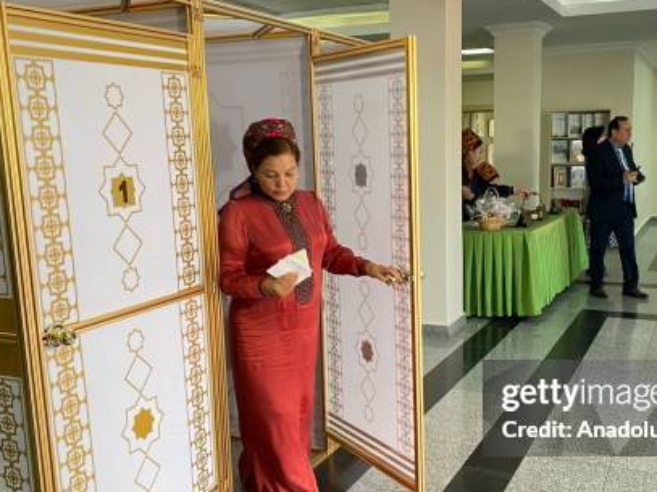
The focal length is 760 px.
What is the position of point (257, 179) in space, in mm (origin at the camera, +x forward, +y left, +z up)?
(2745, 249, 233)

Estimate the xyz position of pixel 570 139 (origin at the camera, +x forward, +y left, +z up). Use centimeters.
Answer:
(959, -310, 137)

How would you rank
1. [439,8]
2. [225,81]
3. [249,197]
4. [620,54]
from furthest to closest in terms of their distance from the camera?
[620,54], [439,8], [225,81], [249,197]

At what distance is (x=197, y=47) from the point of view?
103 inches

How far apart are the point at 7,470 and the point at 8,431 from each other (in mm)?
116

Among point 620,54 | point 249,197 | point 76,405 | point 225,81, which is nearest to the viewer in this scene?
point 76,405

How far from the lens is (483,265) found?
5978mm

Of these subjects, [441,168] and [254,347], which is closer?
[254,347]

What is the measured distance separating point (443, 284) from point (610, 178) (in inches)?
77.5

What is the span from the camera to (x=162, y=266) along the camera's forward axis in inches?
98.0

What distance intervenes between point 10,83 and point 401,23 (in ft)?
13.0

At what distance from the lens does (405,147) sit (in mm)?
2824

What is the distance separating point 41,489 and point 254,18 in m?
1.77

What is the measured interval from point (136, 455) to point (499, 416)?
2.18 m

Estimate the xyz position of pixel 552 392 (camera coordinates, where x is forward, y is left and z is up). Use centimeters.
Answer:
(429, -131, -85)

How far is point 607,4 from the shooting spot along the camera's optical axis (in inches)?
273

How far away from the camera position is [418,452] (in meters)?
2.93

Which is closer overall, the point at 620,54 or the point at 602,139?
the point at 602,139

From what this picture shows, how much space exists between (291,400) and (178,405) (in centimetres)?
44

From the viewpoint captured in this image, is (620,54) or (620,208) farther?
(620,54)

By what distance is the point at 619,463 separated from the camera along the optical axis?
10.9 ft

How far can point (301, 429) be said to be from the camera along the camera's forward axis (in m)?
2.93

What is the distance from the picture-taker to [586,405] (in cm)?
409
